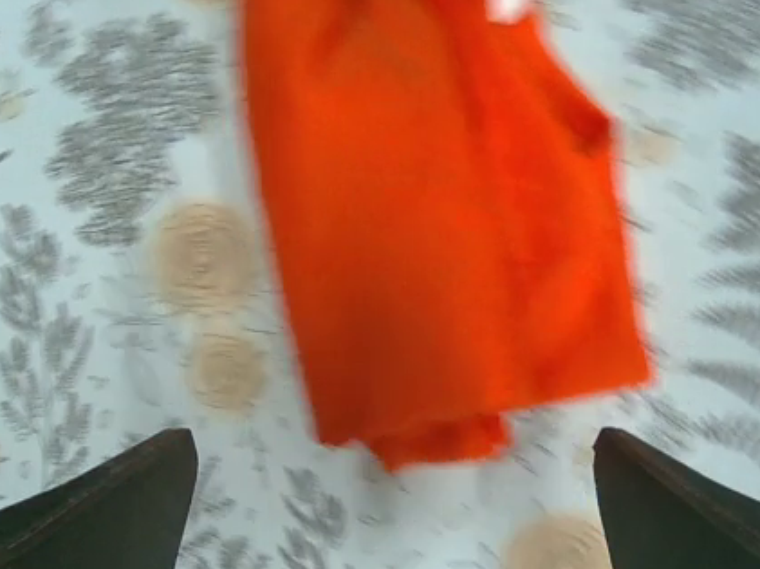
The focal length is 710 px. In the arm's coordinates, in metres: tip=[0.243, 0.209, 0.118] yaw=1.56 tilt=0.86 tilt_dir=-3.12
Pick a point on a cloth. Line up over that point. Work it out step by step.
Cloth: at (441, 197)
Where the gripper would land: (403, 421)
Offset right in the image ≈ 0.010 m
Offset up in the image ≈ 0.063 m
Image right, in the arm's axes = (cos(yaw), sin(yaw)) = (cos(1.56), sin(1.56)) = (0.011, 1.000)
Image up, in the arm's axes = (-sin(yaw), cos(yaw)) = (-1.000, 0.011)
Move = offset right * image right + offset up * image up = 0.010 * (0.011, 1.000) + 0.063 * (-1.000, 0.011) = (-0.063, 0.011) m
New position = tip + move = (0.243, 0.209) + (-0.063, 0.011) = (0.180, 0.220) m
Length of the move = sqrt((-0.063)^2 + 0.011^2) = 0.064 m
Lined up before moving (within 0.02 m)? 0.064 >= 0.02, so no
